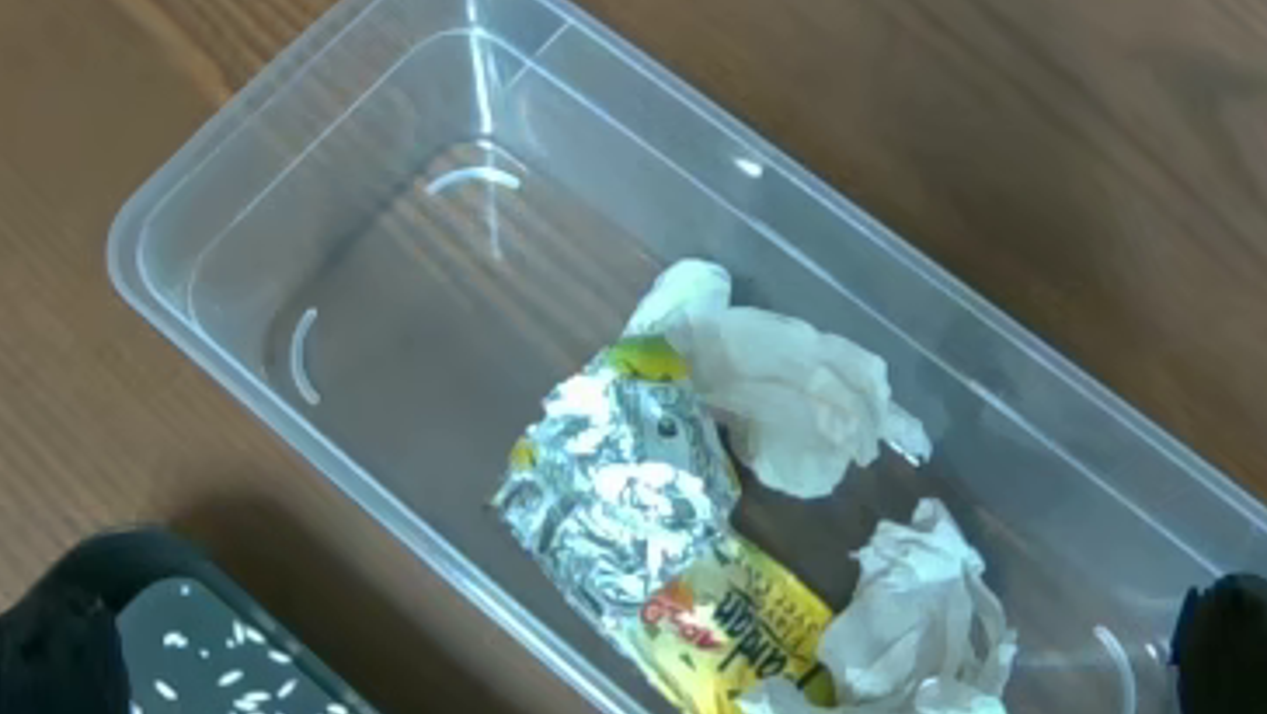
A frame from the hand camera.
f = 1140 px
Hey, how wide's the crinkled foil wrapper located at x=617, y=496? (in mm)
65
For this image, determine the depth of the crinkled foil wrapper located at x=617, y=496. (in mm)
315
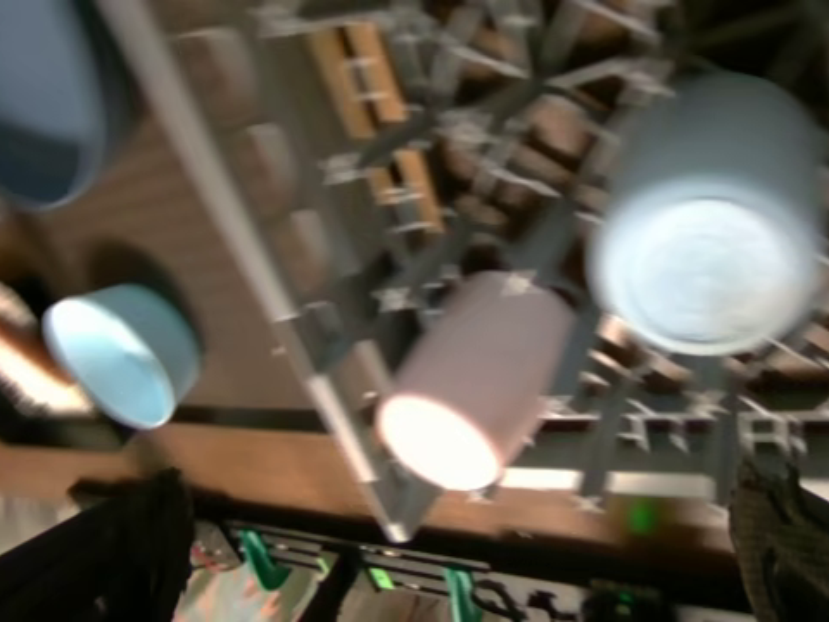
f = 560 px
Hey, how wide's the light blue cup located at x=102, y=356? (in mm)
103
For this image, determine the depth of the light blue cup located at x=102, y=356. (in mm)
476
